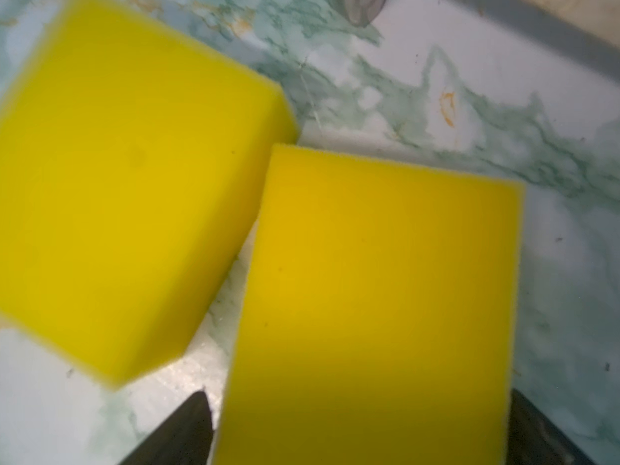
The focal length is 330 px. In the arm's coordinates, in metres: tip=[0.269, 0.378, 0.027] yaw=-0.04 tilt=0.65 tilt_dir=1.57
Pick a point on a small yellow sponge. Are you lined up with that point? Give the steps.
Small yellow sponge: pixel (362, 430)
Spot straight below the gripper: (349, 407)
Error right in the image ≈ 0.004 m
Error up in the image ≈ -0.001 m
Image right, in the arm's axes = (cos(yaw), sin(yaw)) = (cos(-0.04), sin(-0.04)) = (0.999, -0.040)
Image up, in the arm's axes = (-sin(yaw), cos(yaw)) = (0.040, 0.999)
Move = error right × image right + error up × image up = 0.004 × (0.999, -0.040) + (-0.001) × (0.040, 0.999) = (0.004, -0.001) m
Target = tip + move = (0.269, 0.378) + (0.004, -0.001) = (0.273, 0.377) m
Distance to move = √(0.004² + (-0.001)²) = 0.004 m
Lined up (within 0.02 m)? 0.004 < 0.02, so yes
